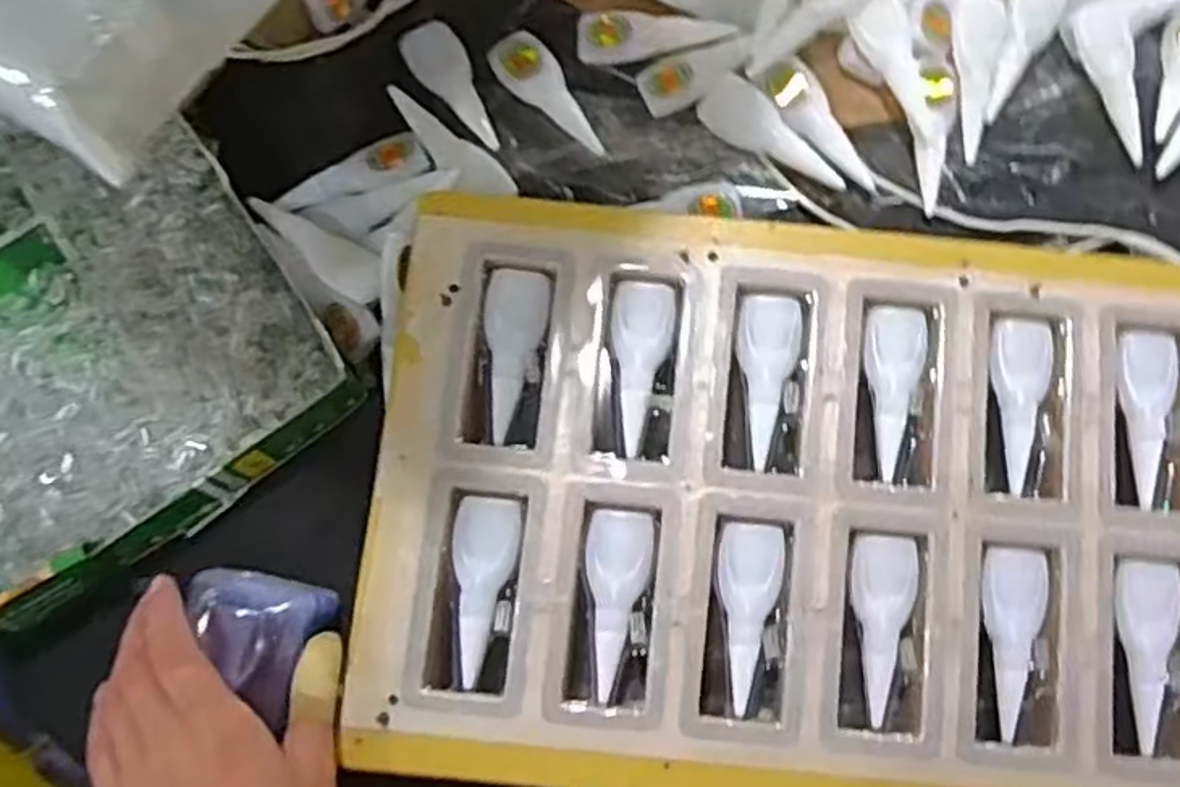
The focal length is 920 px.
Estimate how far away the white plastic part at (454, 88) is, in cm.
49.9
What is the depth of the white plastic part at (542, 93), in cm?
49.9
